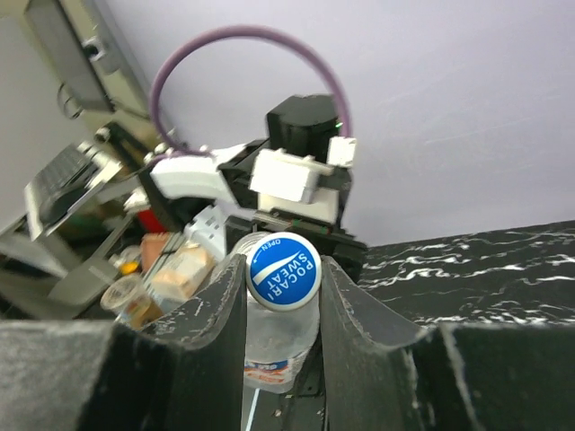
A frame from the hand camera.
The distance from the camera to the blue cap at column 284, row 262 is 13.0 cm.
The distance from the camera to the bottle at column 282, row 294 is 12.8 cm.
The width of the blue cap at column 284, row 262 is 2.8 cm.
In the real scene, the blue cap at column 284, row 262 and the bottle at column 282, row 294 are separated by 1.1 cm, point to point.
